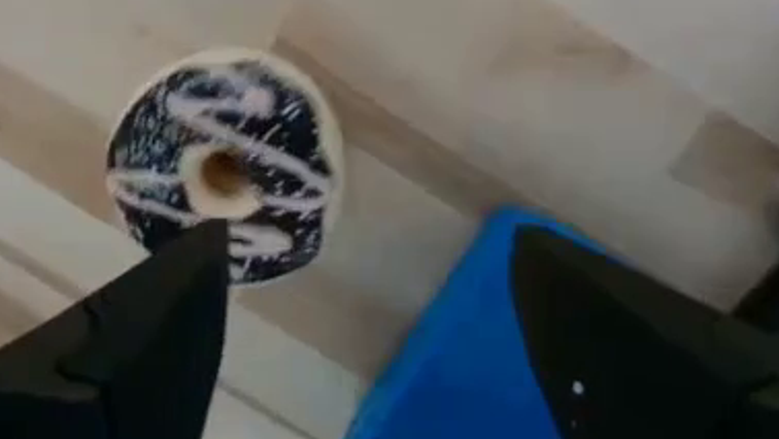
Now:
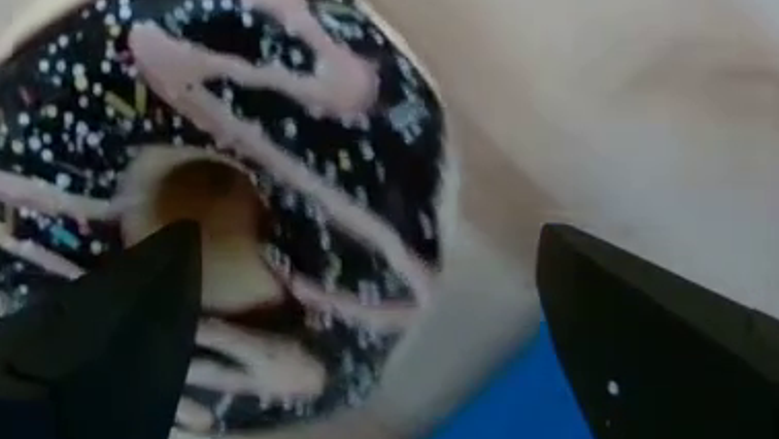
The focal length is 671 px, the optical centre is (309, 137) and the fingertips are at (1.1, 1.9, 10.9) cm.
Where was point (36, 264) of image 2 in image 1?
[150, 211]
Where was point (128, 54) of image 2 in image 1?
[166, 109]
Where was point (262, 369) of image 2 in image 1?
[259, 241]
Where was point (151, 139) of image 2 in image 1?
[186, 143]
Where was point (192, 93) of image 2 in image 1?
[197, 119]
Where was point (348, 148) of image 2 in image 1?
[269, 128]
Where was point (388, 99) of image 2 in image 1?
[280, 104]
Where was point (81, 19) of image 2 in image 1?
[147, 98]
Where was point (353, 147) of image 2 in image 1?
[271, 127]
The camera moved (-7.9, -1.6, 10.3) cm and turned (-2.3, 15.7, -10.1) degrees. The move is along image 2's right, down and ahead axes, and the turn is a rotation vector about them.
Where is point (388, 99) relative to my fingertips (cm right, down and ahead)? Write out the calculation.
Same point in image 1: (280, 104)
Lens distortion: small
Corrected for the turn = (280, 104) rotated by (2.3, -15.7, 10.1) degrees = (99, 53)
Disparity in x = 99 - 388 = -289 px
Pixels from centre = 99 - 309 = -210 px
Depth = (focal length · move right - pixels from centre · move ahead) / disparity = (671 · (-7.9) - (-210) · 10.3) / (-289) = (-5300.9 - (-2163)) / (-289) = -3137.9 / (-289) = 10.9 cm
Right of the camera = (x - centre x) · depth / focal length = (388 - 309) · 10.9 / 671 = 1.3 cm
Down from the camera = (y - centre y) · depth / focal length = (99 - 137) · 10.9 / 671 = -0.6 cm
From the fingertips = (right, down, depth) - fingertips = (1.3, -0.6, 10.9) - (1.1, 1.9, 10.9) = (0.2, -2.5, 0.0) cm
Between the fingers? no
